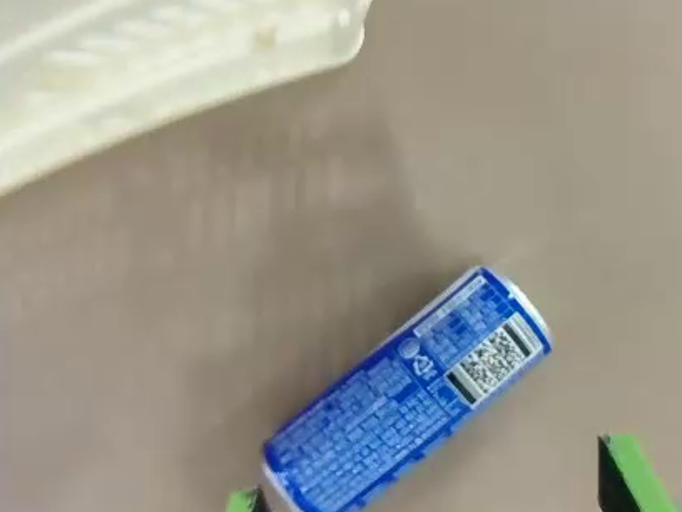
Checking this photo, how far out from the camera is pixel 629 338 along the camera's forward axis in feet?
0.98

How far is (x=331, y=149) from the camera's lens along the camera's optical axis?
0.27 meters

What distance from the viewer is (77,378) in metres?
0.27

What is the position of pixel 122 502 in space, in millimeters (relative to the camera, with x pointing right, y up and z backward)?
(-111, -121, -272)

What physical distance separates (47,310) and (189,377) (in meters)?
0.07

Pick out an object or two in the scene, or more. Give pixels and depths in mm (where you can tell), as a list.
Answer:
- can [408, 394]: 239 mm
- basket [131, 12]

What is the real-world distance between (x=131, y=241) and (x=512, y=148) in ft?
0.60

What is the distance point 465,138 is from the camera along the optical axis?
27.6 cm

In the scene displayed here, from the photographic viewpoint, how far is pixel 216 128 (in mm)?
262

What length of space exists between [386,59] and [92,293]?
171 millimetres

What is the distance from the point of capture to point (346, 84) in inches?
10.53

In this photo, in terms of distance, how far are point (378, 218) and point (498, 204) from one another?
0.06 metres

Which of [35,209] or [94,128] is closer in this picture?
[94,128]

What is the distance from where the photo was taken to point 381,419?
0.24 m

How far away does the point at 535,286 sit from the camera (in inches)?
11.32

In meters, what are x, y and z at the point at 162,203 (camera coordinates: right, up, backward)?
(-0.080, 0.024, -0.263)

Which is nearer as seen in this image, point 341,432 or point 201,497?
point 341,432
